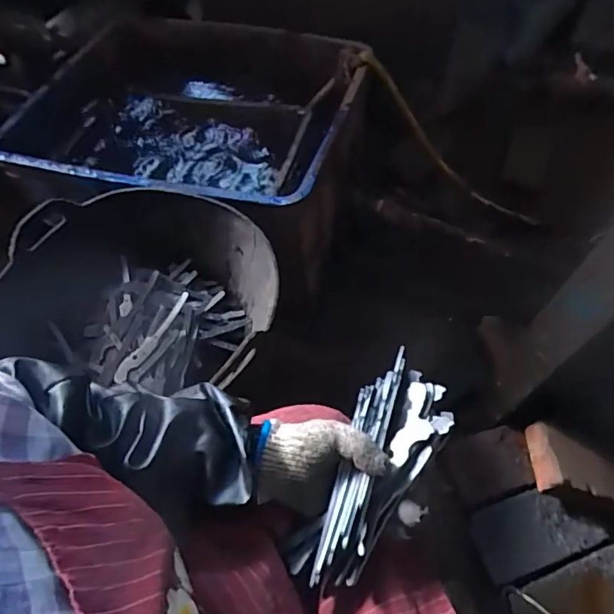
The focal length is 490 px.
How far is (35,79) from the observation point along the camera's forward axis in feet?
3.83

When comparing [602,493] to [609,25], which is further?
[609,25]

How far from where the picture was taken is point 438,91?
134.1 cm

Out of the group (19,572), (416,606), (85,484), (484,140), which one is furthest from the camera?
(484,140)

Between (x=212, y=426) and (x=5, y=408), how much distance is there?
177 millimetres

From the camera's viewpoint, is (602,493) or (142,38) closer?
(602,493)

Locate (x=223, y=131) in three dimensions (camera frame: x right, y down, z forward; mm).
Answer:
(-168, -354, 981)

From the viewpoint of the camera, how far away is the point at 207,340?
799 mm

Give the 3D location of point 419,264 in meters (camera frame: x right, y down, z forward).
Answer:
(0.244, -0.093, 1.046)

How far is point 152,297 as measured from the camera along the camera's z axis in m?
0.82

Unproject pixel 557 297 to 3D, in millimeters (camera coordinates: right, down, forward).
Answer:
(356, -13, 678)

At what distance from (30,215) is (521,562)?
3.118 feet

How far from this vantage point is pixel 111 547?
263mm

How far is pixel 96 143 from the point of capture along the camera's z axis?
3.032 feet

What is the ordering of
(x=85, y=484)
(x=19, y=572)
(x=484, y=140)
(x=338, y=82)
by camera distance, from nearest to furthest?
(x=19, y=572)
(x=85, y=484)
(x=338, y=82)
(x=484, y=140)

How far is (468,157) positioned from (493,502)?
97.8 cm

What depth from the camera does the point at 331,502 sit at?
433 millimetres

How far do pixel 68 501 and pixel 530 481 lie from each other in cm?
81.5

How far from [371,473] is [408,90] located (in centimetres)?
118.8

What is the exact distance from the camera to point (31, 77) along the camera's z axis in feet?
3.83

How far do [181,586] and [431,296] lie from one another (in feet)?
2.86

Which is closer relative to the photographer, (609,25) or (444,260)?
(444,260)

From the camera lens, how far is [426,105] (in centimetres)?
135.3
